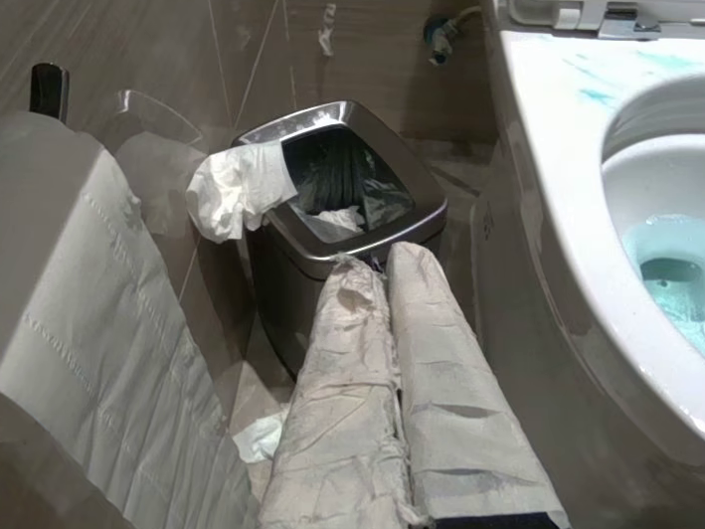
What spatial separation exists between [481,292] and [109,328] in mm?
741

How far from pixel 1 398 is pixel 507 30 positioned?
1.947 feet

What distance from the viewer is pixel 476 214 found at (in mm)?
1021

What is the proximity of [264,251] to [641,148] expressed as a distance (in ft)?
1.29

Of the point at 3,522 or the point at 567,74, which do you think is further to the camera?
the point at 567,74

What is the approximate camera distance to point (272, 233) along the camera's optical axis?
2.181 feet

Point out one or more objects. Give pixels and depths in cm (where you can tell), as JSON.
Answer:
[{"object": "waste bin", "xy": [335, 208]}, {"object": "blue-tinted cleaner", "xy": [688, 280], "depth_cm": 71.0}]

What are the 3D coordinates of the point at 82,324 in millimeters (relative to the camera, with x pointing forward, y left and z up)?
(231, 99, -22)

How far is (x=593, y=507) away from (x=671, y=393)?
0.37m

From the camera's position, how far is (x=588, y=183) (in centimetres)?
52.0

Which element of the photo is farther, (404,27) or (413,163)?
(404,27)

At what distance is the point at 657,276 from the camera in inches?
28.36

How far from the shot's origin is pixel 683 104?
0.63 metres

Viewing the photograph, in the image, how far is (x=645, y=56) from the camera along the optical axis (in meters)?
0.62

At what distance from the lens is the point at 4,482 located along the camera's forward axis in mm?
352

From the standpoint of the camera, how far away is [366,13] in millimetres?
1051

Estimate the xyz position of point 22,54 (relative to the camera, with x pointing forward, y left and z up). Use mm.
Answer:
(343, 177, 112)

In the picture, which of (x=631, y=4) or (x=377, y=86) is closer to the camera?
(x=631, y=4)
